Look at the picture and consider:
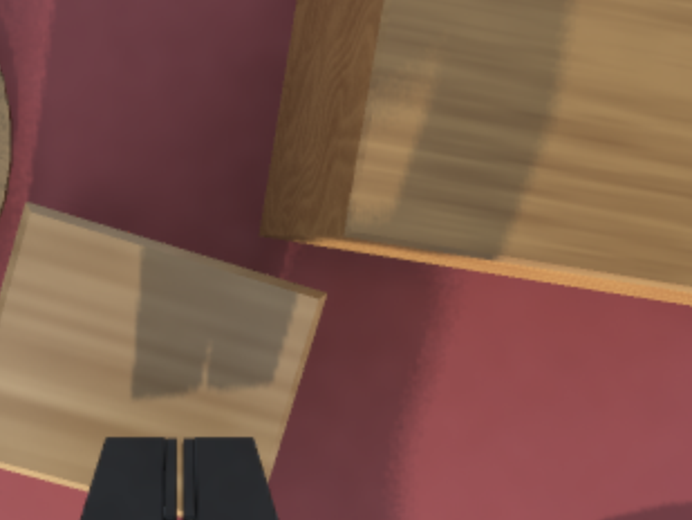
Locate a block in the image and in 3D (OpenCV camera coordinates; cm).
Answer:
(131, 350), at (-3.6, 1.5, 14.6)

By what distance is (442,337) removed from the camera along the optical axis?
8.43 inches

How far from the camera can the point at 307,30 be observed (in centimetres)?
18.0

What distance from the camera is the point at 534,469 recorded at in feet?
0.724

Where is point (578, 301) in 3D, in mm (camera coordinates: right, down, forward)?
(55, 10, 222)

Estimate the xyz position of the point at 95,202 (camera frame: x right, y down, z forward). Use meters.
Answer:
(-0.056, -0.013, 0.195)

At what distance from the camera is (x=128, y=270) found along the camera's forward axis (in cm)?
14.5

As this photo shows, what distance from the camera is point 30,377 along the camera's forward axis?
142 mm

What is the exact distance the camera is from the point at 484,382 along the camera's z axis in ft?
0.712

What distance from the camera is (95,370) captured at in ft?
0.473

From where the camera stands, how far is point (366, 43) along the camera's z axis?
127 mm
